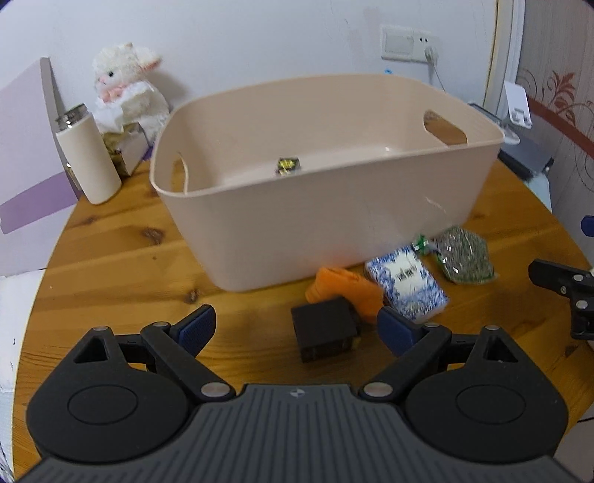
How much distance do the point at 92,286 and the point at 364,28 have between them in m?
0.716

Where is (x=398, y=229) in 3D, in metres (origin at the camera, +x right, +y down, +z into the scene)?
(0.081, -0.011, 0.213)

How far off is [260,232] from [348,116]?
0.812ft

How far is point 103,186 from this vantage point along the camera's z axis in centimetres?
34.1

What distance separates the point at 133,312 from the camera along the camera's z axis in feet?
0.745

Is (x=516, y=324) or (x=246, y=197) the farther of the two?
(x=516, y=324)

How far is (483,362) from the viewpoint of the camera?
6.2cm

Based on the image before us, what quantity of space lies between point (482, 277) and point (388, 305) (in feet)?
0.329

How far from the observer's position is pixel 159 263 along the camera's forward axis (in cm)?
26.8

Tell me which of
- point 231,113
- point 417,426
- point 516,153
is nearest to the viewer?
point 417,426

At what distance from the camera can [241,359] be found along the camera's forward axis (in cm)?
19.7

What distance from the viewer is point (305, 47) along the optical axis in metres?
0.510

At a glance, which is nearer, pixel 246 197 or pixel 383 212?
pixel 246 197

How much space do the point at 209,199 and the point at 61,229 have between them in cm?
70.4

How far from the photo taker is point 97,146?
309 millimetres

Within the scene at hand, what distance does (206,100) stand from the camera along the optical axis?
0.892 ft

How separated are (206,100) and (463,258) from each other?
0.310 meters

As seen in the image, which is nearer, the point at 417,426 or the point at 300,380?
the point at 417,426

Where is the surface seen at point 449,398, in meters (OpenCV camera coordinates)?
(0.036, 0.037, 0.051)

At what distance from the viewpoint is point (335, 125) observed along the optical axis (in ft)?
1.125

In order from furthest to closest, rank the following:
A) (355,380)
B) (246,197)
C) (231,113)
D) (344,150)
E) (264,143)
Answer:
(344,150) → (264,143) → (231,113) → (355,380) → (246,197)

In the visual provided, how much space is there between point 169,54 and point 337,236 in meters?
0.569

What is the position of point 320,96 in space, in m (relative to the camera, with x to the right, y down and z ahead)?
(0.027, -0.183, 0.310)
